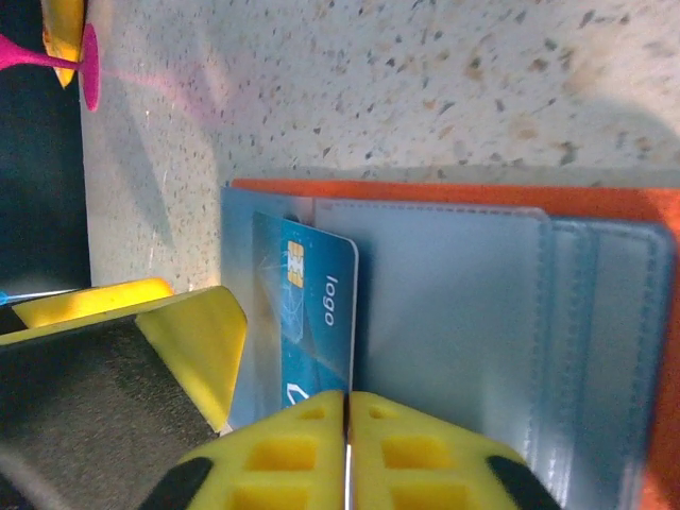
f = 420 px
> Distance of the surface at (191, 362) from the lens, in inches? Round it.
~4 in
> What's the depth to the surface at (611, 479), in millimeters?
~62 mm
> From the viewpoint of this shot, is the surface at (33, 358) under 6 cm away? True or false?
false
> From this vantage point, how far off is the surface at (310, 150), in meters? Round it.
~0.12 m
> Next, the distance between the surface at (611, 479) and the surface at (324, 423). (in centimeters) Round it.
~5 cm
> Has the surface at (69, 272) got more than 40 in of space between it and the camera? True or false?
false
